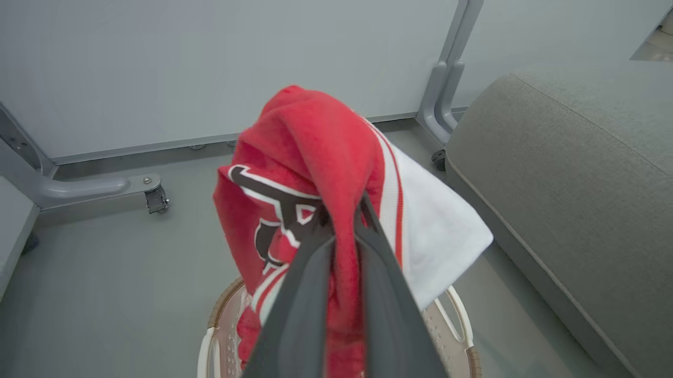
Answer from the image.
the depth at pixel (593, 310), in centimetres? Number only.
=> 36.2
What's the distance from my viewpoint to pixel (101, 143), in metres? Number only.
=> 0.534
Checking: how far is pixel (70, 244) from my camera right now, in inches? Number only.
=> 18.9
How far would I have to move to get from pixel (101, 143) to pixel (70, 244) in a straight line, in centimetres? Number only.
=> 21.5
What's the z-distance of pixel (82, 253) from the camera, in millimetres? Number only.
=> 471
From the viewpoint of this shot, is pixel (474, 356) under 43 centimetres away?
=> Yes.
